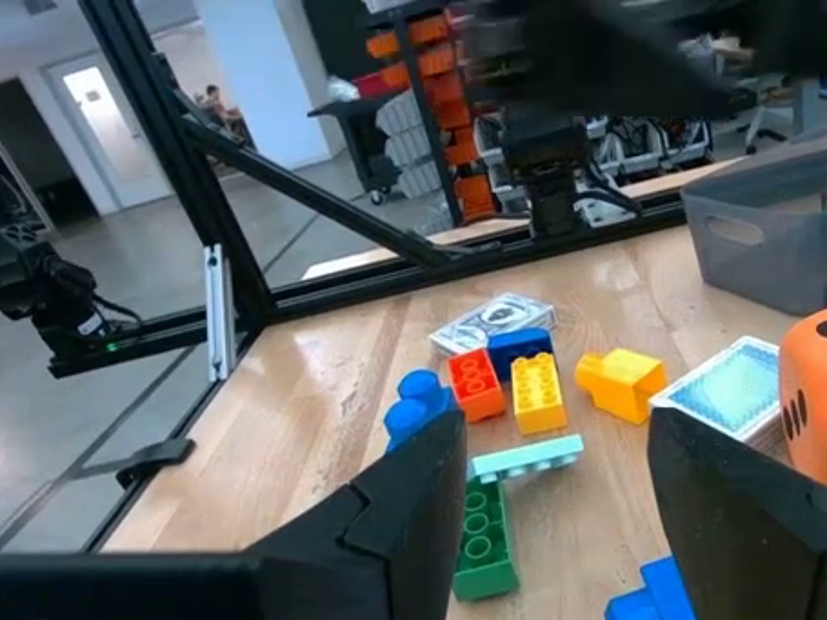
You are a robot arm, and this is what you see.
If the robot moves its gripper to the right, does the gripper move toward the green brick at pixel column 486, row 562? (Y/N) N
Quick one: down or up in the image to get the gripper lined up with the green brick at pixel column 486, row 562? down
